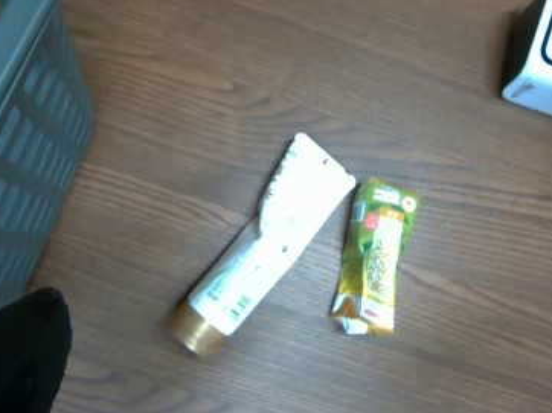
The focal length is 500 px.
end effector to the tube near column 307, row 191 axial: 32.3 cm
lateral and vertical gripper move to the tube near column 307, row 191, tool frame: 1.3 cm to the left; 17.2 cm down
